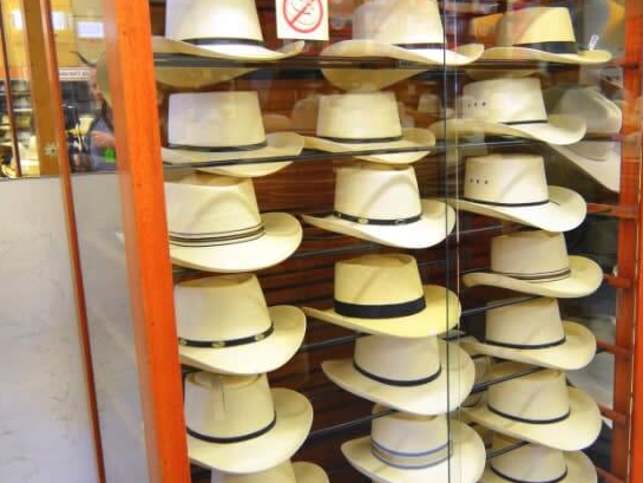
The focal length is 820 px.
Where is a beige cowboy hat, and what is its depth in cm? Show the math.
Position in the image: (387, 298)
Opposite edges: (304, 307), (460, 311)
Size in pixels = √((460 - 304)² + (311 - 307)²) = 156 px
Real size ≈ 35.1 cm
Distance from the camera = focal length × real size / size in pixels = 820 × 35.1 / 156 = 184.5 cm
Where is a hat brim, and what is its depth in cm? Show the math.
Position in the image: (404, 325)
Opposite edges: (308, 315), (460, 312)
Size in pixels = √((460 - 308)² + (315 - 312)²) = 152 px
Real size ≈ 34.5 cm
Distance from the camera = focal length × real size / size in pixels = 820 × 34.5 / 152 = 186.1 cm
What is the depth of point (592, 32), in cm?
211.1
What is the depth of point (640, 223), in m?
2.052
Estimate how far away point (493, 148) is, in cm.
204.4
